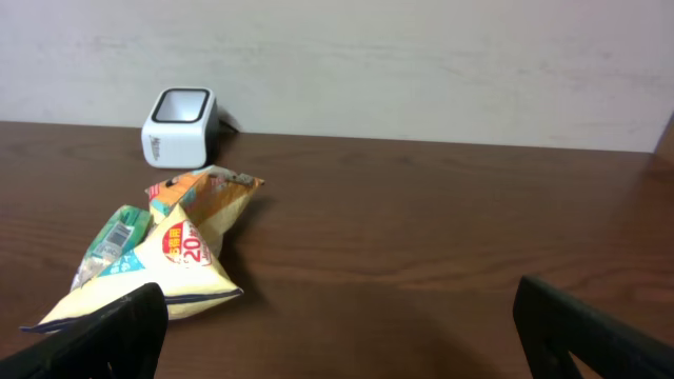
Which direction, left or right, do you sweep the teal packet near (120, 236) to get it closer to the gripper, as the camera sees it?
right

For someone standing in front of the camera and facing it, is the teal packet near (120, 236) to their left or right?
right

